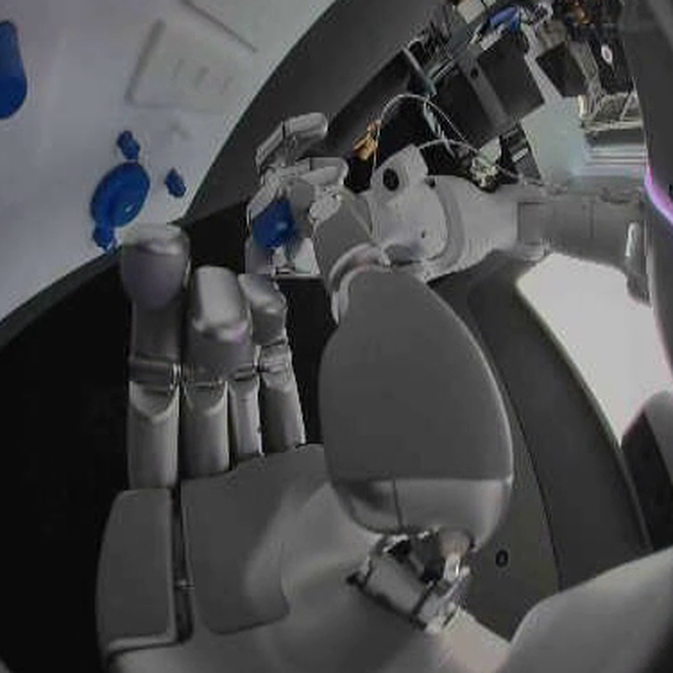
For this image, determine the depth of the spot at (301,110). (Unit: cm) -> 35.6 cm.
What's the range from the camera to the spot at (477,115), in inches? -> 31.2 in.
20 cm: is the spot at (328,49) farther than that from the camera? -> Yes.
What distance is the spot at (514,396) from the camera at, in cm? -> 144.0 cm.
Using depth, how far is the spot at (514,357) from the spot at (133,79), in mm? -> 2127 mm.
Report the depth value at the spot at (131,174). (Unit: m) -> 0.132 m.
